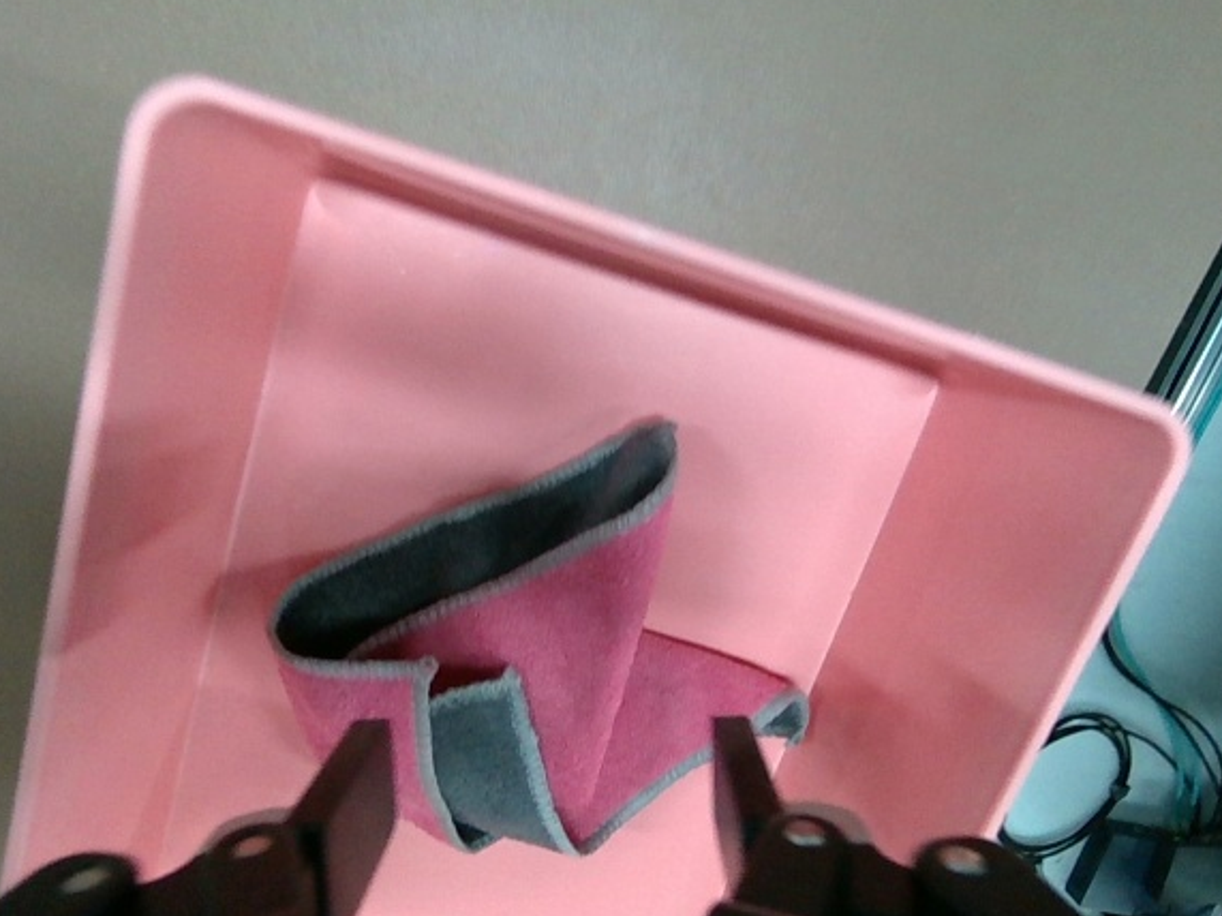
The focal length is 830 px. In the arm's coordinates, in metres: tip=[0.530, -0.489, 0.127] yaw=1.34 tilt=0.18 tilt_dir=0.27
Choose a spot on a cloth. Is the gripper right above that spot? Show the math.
Cloth: pixel (561, 619)
Spot straight below the gripper: (539, 523)
Offset right in the picture: about 0.006 m
Offset up in the picture: about -0.026 m
Picture right, in the arm's axes = (cos(yaw), sin(yaw)) = (cos(1.34), sin(1.34)) = (0.229, 0.973)
Picture up, in the arm's axes = (-sin(yaw), cos(yaw)) = (-0.973, 0.229)
Move = offset right * picture right + offset up * picture up = 0.006 * (0.229, 0.973) + (-0.026) * (-0.973, 0.229) = (0.027, 0.000) m
Target = tip + move = (0.530, -0.489) + (0.027, 0.000) = (0.557, -0.489) m
Distance to move = sqrt(0.027^2 + 0.000^2) = 0.027 m
Lined up (within 0.02 m)? 0.027 >= 0.02, so no
